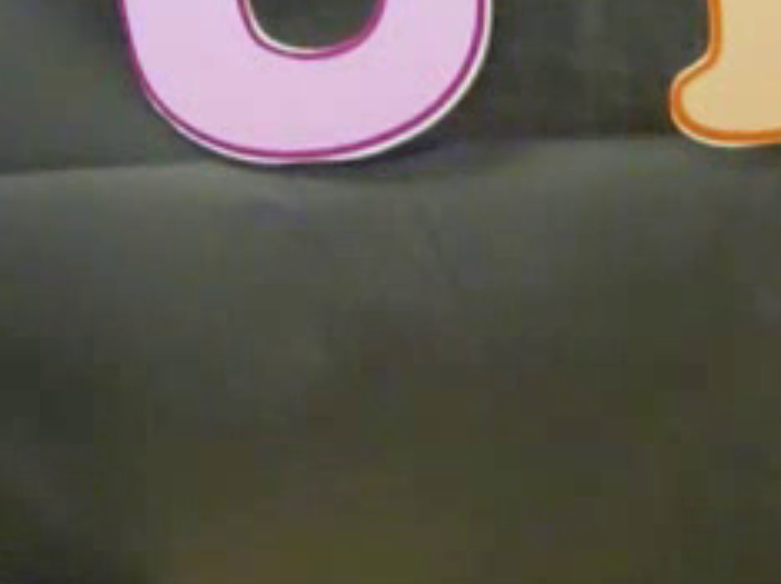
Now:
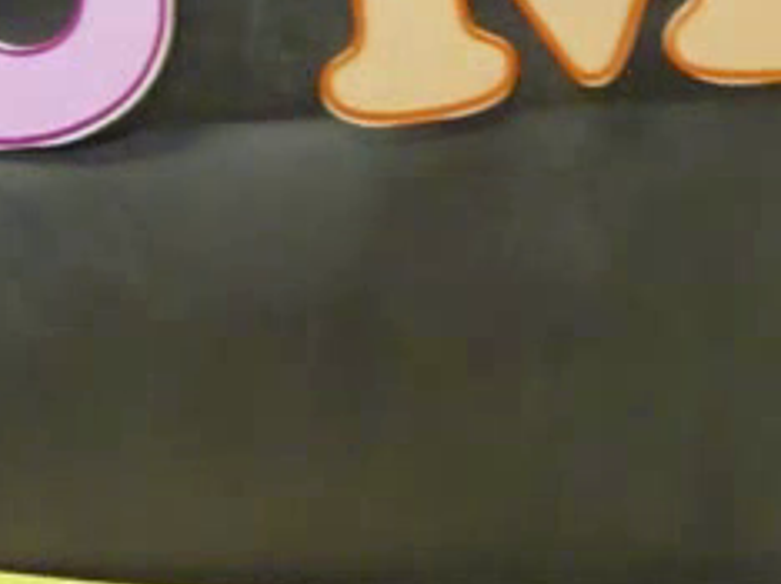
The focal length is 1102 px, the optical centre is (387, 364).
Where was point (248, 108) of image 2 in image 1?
[572, 123]
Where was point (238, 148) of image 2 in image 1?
[557, 167]
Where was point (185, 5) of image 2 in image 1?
[502, 5]
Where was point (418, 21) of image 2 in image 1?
[780, 29]
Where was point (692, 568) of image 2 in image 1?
out of view
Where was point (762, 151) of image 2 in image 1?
out of view
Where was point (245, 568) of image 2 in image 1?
out of view
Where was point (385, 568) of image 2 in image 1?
out of view
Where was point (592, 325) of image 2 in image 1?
out of view
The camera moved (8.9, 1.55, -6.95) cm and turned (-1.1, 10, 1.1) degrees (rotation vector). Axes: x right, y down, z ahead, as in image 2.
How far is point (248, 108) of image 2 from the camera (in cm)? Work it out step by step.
Same point in image 1: (572, 123)
Lens distortion: too large to triangulate
Depth by eye: about 67.1 cm
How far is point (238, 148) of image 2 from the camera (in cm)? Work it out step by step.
Same point in image 1: (557, 167)
Lens distortion: too large to triangulate
Depth by eye: about 68.1 cm
